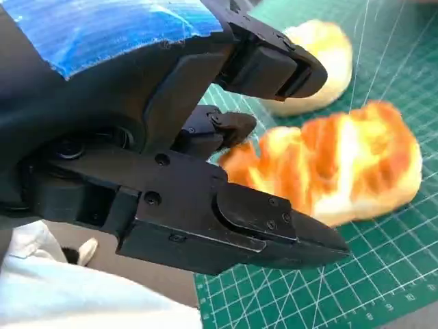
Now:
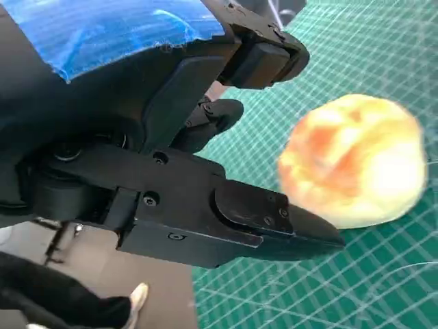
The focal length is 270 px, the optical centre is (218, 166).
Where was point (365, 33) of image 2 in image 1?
out of view
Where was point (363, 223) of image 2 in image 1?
[306, 101]
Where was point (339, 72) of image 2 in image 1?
hidden
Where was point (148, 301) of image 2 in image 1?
[95, 254]
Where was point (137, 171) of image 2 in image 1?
on the gripper
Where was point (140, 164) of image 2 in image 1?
on the gripper
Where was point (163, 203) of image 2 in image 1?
on the gripper
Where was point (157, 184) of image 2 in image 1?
on the gripper
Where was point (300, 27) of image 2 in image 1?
out of view
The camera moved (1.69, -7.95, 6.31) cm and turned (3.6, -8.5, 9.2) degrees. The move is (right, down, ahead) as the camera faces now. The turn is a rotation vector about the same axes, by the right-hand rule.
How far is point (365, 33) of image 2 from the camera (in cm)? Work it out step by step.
Same point in image 1: out of view, so can't triangulate
Depth ≈ 23.4 cm
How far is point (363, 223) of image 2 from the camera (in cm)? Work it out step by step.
Same point in image 1: (306, 101)
Lens distortion: small
Without the rotation = (306, 101) rotated by (-3.6, 8.5, -9.2) degrees = (340, 98)
Parallax in y = 98 − 223 = -125 px
Pixels from centre = 98 − 166 = -68 px
Depth = (focal length × move down − pixels from centre × move ahead) / parallax = (270 × (-7.95) − (-68) × 6.31) / (-125) = (-2146.5 − (-429.08)) / (-125) = -1717.42 / (-125) = 13.7 cm
